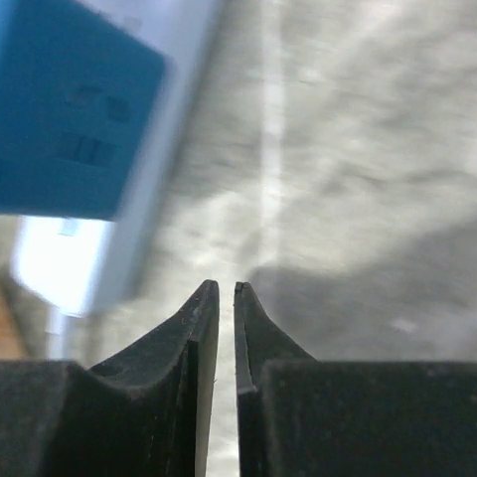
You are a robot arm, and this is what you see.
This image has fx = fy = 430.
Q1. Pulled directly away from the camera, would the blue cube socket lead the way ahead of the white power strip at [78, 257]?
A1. no

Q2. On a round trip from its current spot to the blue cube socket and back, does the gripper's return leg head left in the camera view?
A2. no

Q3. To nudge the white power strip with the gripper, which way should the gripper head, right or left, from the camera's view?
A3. left

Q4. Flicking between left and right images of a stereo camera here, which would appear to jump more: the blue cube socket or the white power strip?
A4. the blue cube socket

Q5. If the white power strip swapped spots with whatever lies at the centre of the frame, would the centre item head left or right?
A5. left

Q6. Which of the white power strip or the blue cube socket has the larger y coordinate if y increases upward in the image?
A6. the blue cube socket

